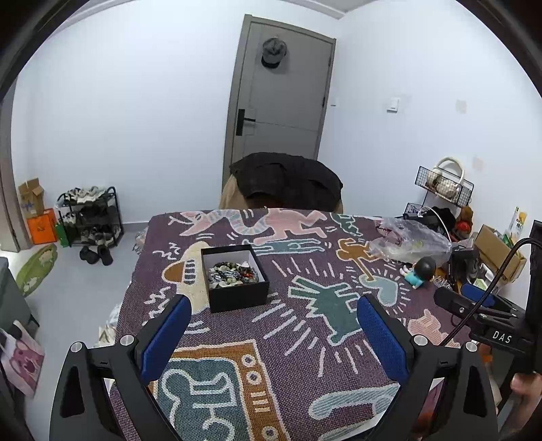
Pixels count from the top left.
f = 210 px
<question>The spot at pixel [218, 229] nearer to the lens than the spot at pixel [124, 103]?</question>
<answer>yes</answer>
<question>Range to the spot at pixel [104, 154]?</question>
<answer>about 1.25 m</answer>
<question>From the camera, how far is the spot at pixel [437, 193]?</question>
<answer>about 0.69 m</answer>
<question>Range to the spot at pixel [255, 151]?</question>
<answer>about 1.71 m</answer>
<question>Please tell me the depth of the spot at pixel [285, 127] as seen from the camera.</question>
<answer>about 1.67 m</answer>
<question>Please report the distance between the lens and the spot at pixel [128, 209].</question>
<answer>about 1.59 m</answer>
